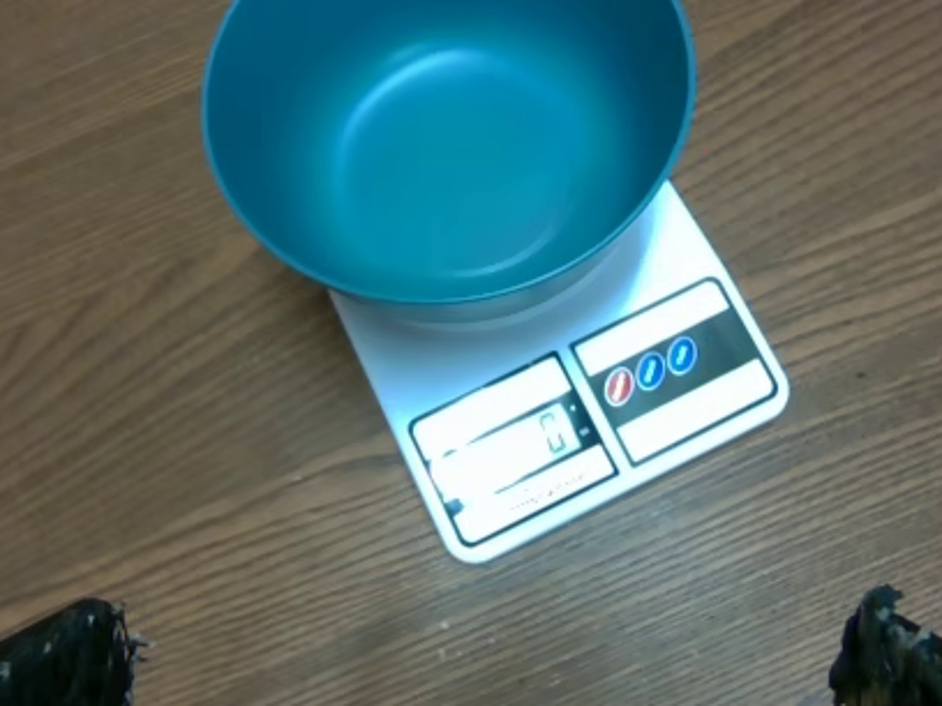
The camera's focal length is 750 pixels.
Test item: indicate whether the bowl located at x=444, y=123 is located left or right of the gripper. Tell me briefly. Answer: Hmm, left.
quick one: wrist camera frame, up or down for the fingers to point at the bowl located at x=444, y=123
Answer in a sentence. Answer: The answer is up.
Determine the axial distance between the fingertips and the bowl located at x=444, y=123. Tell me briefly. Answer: 26.1 cm.
